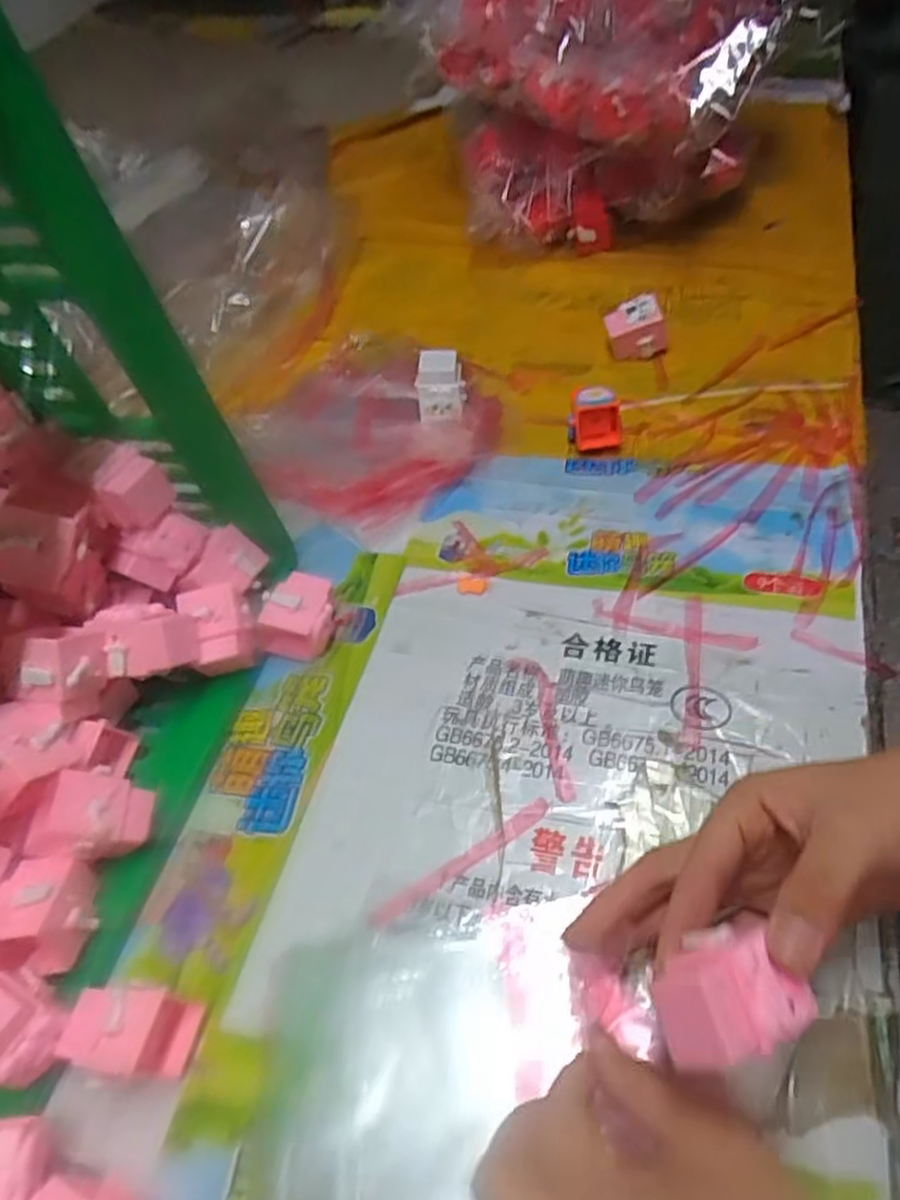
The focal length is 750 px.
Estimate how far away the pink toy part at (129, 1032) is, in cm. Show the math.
Edge pixels: (60, 1032), (200, 1032)
Real size ≈ 6.2 cm
Apparent size = 200 - 60 = 140 px
Depth = focal length * real size / apparent size = 750 * 6.2 / 140 = 33.2 cm
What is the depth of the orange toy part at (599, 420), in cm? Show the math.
Edge pixels: (596, 386), (596, 453)
Real size ≈ 5.0 cm
Apparent size = 453 - 386 = 67 px
Depth = focal length * real size / apparent size = 750 * 5.0 / 67 = 56.0 cm
